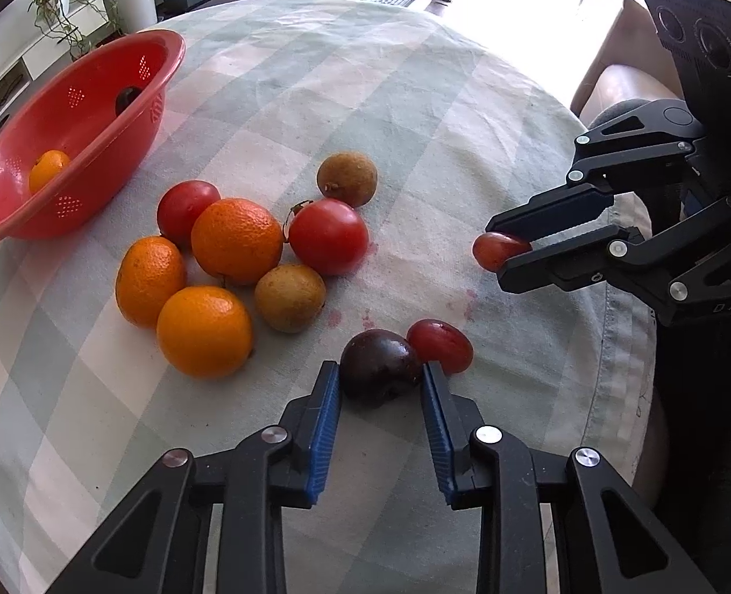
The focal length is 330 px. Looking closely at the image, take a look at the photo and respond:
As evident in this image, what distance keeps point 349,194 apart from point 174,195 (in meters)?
0.081

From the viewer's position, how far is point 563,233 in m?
0.162

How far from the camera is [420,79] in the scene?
0.700ft

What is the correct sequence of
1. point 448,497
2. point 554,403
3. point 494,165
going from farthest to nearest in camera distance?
1. point 494,165
2. point 554,403
3. point 448,497

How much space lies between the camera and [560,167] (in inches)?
7.38

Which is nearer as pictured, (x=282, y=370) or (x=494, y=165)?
(x=282, y=370)

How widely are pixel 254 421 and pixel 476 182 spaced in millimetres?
167

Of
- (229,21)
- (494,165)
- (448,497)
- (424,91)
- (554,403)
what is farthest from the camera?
(229,21)

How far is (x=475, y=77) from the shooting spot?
223mm

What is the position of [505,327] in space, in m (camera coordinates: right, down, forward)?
(0.064, 0.014, 0.142)

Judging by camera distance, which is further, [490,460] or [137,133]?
[137,133]

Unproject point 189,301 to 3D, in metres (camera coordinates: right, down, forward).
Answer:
(-0.063, 0.002, 0.106)

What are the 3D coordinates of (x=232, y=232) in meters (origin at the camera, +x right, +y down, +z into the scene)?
(-0.050, -0.024, 0.117)

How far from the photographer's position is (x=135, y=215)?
152 mm

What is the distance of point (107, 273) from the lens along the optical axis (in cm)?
13.9

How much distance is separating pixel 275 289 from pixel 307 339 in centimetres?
2.8

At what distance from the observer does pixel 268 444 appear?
0.073 meters

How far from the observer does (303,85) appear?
20.0cm

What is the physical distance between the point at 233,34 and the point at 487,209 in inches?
12.06

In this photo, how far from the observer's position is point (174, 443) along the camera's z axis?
0.114 metres

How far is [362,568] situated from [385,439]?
5.8 cm

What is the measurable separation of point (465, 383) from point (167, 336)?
0.387ft

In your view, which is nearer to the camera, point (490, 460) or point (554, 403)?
point (490, 460)
